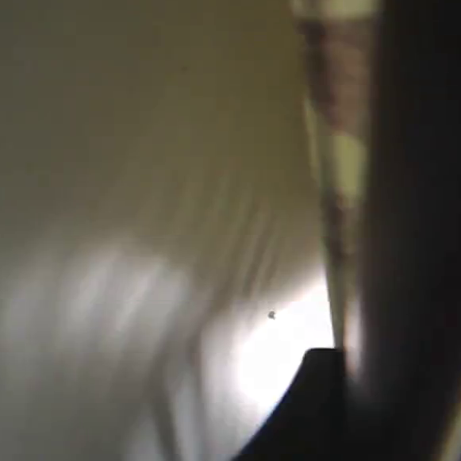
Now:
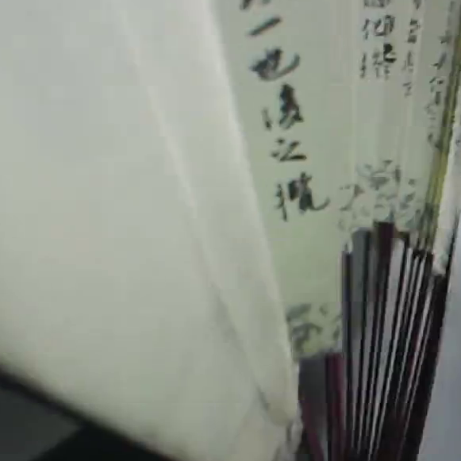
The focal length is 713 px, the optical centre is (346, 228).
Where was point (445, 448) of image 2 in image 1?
out of view
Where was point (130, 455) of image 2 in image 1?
on the gripper
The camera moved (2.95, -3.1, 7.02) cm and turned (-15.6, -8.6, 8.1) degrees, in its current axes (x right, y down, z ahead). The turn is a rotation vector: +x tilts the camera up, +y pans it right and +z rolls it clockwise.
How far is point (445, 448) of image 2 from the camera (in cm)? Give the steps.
In image 1: out of view, so can't triangulate
Estimated depth ≈ 45.4 cm
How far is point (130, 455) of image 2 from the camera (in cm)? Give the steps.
In image 1: it moves with the camera, so can't triangulate
Estimated depth ≈ 8.2 cm
